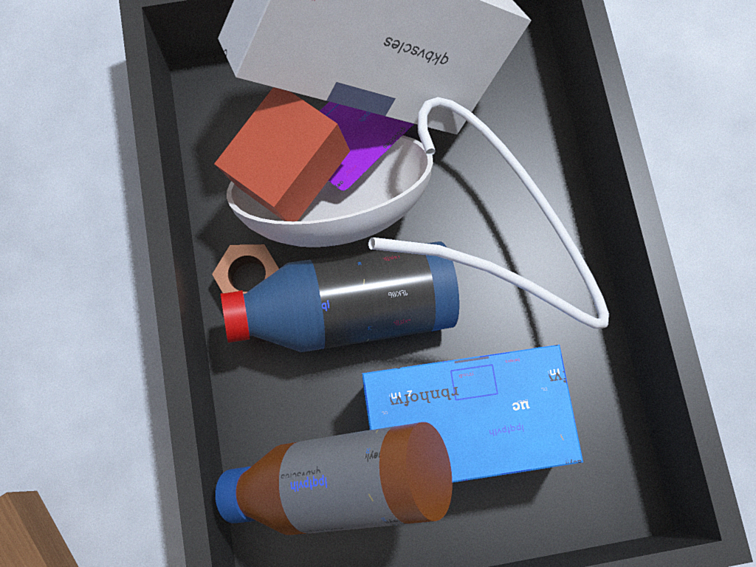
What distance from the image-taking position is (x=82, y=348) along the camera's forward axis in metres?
0.540

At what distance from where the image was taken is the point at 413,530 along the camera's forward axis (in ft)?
1.683

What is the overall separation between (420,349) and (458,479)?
0.367 ft

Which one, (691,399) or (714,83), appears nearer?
(691,399)

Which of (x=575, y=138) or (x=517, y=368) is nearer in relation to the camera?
(x=517, y=368)

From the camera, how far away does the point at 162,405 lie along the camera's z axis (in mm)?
532

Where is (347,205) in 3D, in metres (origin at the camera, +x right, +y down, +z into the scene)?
(-0.020, -0.051, 0.536)

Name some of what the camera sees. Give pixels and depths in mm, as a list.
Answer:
- bottle [343, 482]: 404 mm
- box [484, 410]: 457 mm

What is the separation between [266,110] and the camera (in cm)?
47.9

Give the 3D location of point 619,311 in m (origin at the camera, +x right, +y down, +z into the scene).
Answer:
(0.161, 0.018, 0.545)

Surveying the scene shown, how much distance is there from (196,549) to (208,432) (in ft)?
0.248

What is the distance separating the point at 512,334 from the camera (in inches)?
21.32

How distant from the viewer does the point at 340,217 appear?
1.499ft

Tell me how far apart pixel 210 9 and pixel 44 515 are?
33.5cm

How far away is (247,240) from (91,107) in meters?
0.150

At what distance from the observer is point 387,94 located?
49.6 centimetres

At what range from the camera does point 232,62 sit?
45.1 cm

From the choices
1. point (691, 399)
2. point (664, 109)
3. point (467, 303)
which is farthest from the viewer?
point (664, 109)
